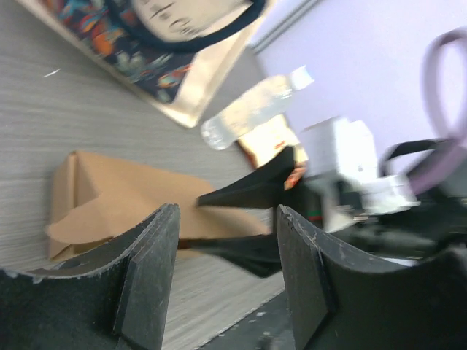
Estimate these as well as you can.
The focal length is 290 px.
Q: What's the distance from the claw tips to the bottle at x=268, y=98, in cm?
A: 35.0 centimetres
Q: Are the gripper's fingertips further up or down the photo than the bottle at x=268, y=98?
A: down
